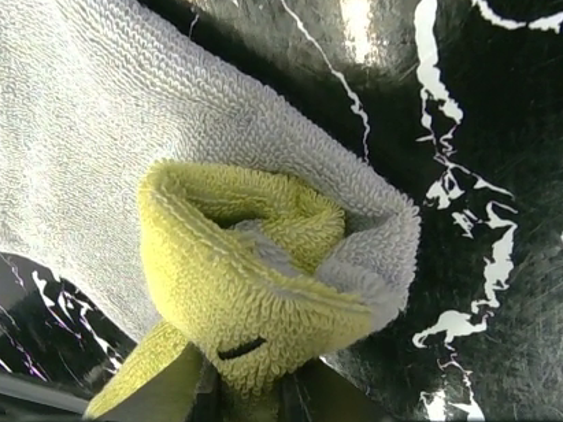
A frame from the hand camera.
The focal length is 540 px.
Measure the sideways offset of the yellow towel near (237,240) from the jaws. 0.002 m left.
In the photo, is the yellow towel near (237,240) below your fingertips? No.
